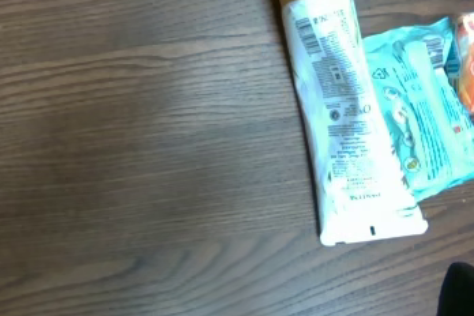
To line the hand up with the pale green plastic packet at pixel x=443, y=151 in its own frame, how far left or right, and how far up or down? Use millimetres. 178 millimetres to the right and 81 millimetres down
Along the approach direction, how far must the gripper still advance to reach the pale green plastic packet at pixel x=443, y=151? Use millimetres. 208 millimetres
